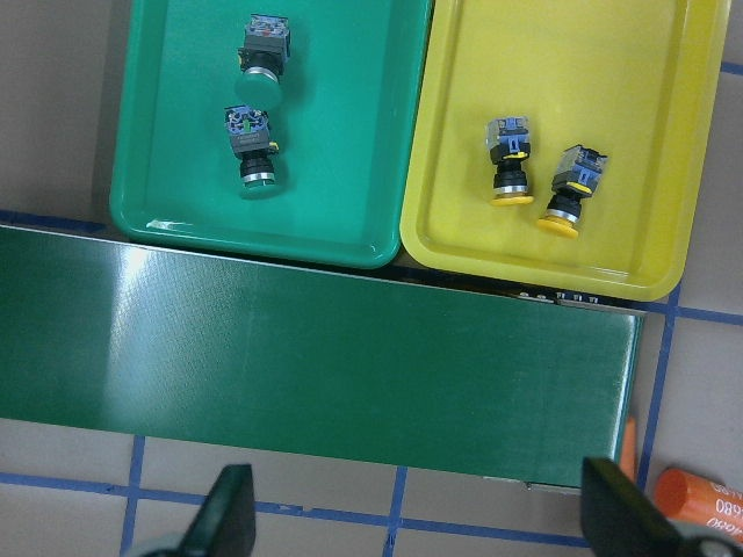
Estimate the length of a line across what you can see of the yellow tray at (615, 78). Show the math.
True span ~ 26.4 cm
Edge pixels: (420, 108), (704, 154)
Apparent span = sqrt((704 - 420)**2 + (154 - 108)**2) = 288 px
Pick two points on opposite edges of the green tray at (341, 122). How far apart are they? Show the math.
True span ~ 25.0 cm
Edge pixels: (122, 102), (411, 135)
Apparent span = sqrt((411 - 122)**2 + (135 - 102)**2) = 291 px
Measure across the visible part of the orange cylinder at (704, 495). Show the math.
True span ~ 4.2 cm
Edge pixels: (696, 522), (710, 480)
Apparent span = sqrt((710 - 696)**2 + (522 - 480)**2) = 44 px
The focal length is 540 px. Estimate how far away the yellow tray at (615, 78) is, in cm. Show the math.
Distance = focal length * true span / apparent span = 540 * 26.4 / 288 = 49.5 cm
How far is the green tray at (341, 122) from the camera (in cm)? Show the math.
Distance = focal length * true span / apparent span = 540 * 25.0 / 291 = 46.4 cm
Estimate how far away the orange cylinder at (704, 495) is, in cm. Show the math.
Distance = focal length * true span / apparent span = 540 * 4.2 / 44 = 51.5 cm
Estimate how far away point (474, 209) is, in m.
0.508
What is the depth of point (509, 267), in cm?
48.5
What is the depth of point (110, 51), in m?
0.481
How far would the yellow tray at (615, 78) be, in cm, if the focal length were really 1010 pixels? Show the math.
Distance = focal length * true span / apparent span = 1010 * 26.4 / 288 = 92.6 cm
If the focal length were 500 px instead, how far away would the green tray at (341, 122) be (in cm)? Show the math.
Distance = focal length * true span / apparent span = 500 * 25.0 / 291 = 43.0 cm
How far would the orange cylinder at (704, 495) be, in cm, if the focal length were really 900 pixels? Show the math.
Distance = focal length * true span / apparent span = 900 * 4.2 / 44 = 85.9 cm
